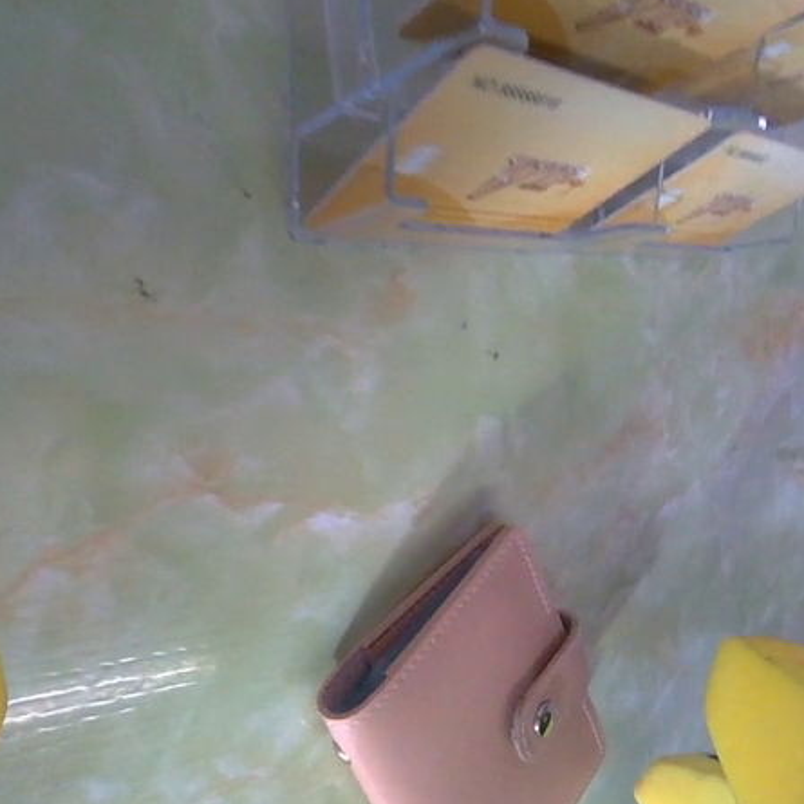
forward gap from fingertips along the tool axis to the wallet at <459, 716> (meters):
0.055
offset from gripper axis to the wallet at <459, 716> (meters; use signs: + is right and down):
[0.028, 0.091]
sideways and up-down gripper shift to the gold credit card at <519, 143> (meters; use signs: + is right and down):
[0.033, -0.048]
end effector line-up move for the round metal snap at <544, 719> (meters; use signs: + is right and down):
[0.057, 0.111]
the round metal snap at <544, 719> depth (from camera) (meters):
0.209
